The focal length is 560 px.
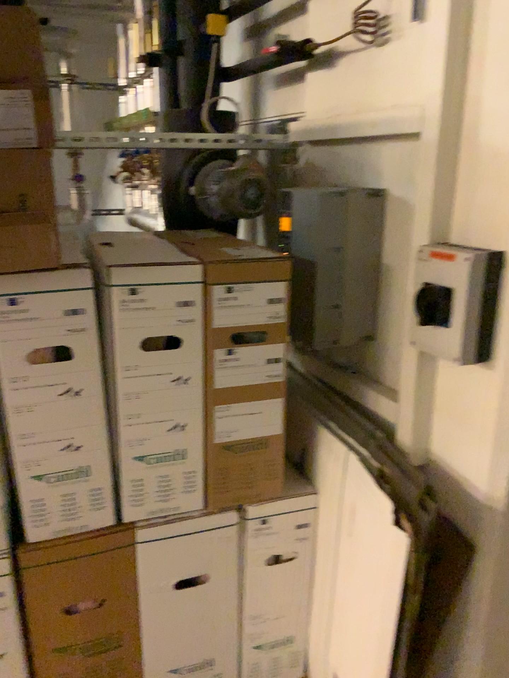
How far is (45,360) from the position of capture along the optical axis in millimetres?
1167

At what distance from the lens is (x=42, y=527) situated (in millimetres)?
1267

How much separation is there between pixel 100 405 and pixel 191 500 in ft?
1.14

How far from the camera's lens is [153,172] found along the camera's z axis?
9.61 ft

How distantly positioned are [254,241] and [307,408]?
1.80 ft

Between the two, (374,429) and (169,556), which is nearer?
(169,556)

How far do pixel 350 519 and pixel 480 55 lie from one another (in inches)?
40.0

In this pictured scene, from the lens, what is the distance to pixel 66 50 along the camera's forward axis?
3.60 metres

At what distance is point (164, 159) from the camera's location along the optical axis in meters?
2.93

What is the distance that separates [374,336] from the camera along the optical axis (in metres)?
1.55

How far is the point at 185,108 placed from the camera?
6.43 ft

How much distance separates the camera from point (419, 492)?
1270 mm

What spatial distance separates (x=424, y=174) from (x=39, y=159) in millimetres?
812

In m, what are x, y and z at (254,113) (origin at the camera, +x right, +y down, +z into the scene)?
(0.00, -0.80, 2.07)

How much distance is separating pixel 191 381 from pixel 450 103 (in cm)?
83

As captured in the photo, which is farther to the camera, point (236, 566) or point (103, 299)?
point (236, 566)

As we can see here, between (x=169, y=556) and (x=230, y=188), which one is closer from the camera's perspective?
(x=169, y=556)

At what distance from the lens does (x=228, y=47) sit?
219 centimetres

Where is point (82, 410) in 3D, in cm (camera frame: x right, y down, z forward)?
(-37, 17, 122)

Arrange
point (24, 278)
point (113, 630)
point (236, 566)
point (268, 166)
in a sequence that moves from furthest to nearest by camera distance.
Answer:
point (268, 166)
point (236, 566)
point (113, 630)
point (24, 278)

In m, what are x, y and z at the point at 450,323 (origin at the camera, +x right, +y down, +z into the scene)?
(0.43, -0.02, 1.23)

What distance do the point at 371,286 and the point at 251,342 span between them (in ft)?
1.27

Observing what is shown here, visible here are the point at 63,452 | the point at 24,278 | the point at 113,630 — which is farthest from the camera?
the point at 113,630
